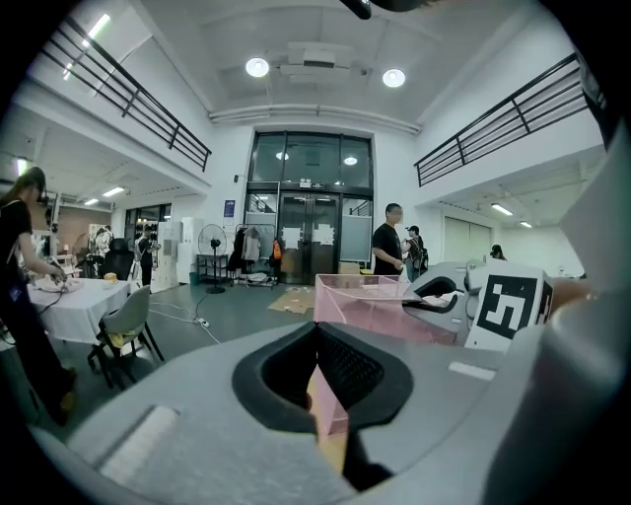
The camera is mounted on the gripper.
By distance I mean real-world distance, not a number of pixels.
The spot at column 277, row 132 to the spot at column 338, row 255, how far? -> approx. 4.11m
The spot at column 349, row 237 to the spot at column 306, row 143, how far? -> approx. 3.01m
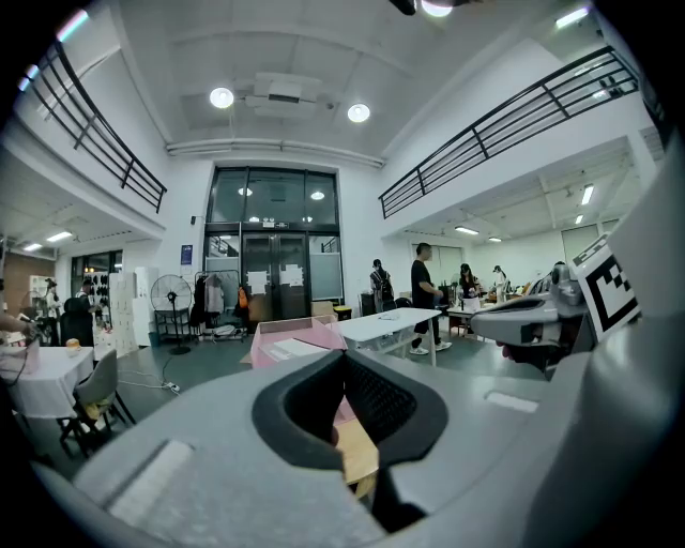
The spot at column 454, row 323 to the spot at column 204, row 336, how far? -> approx. 5.33m
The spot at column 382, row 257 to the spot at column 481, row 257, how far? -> approx. 4.77m
